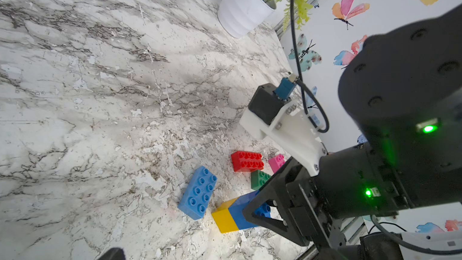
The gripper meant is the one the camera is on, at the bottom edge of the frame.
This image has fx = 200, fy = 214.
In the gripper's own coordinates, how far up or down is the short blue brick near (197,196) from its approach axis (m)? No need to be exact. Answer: Go 0.10 m down.
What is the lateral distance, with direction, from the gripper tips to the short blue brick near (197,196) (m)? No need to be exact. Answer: Approximately 0.03 m left.
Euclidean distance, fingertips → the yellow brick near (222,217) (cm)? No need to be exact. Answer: 19 cm, roughly.
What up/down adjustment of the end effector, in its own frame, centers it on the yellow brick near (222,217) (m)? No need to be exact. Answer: It's 0.13 m down in the gripper's frame.
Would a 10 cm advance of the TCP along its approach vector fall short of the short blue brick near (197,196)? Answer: yes
